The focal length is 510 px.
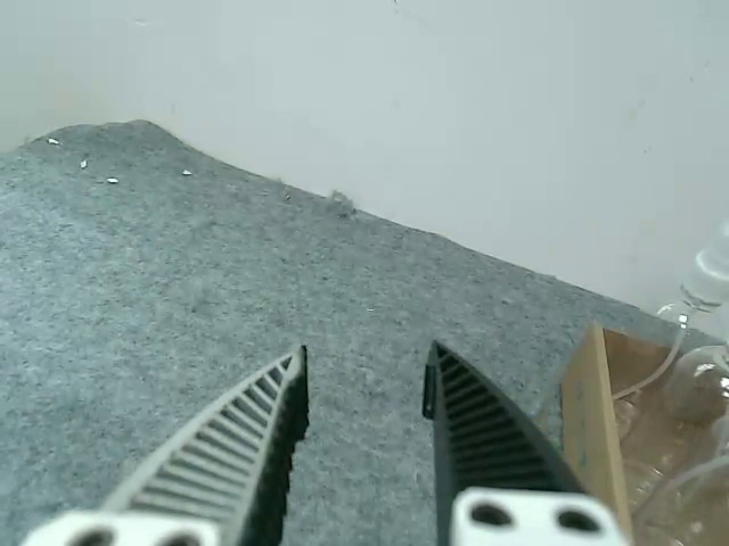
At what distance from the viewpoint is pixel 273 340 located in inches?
10.95

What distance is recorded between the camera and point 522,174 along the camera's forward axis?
1.470 ft

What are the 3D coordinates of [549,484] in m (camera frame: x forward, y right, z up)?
(0.082, 0.030, -0.033)

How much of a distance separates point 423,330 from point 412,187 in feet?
0.713

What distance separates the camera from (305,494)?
0.720 ft

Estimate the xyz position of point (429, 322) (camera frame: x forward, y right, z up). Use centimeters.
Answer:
(30.7, 4.1, -2.7)

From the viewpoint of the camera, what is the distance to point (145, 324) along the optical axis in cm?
27.3

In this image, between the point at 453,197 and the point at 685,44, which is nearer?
the point at 685,44

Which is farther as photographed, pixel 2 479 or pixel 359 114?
pixel 359 114

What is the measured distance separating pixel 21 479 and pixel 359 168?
1.205 ft

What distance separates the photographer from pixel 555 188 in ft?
1.455

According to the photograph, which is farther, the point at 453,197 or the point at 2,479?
the point at 453,197

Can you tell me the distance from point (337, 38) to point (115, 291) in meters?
0.295

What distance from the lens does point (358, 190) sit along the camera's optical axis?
1.651 feet

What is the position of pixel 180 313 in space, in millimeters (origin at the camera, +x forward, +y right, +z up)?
(282, -99, -20)

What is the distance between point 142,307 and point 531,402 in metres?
0.217

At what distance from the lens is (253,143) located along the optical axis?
51.7 centimetres

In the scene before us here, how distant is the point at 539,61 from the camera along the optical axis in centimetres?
39.6

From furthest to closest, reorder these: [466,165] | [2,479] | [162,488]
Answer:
1. [466,165]
2. [2,479]
3. [162,488]

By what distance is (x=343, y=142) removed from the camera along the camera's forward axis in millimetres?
489

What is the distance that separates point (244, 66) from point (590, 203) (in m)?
0.341

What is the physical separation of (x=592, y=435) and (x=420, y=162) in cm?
29.6

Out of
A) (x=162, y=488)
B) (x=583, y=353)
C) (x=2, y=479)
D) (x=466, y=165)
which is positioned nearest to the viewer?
(x=162, y=488)
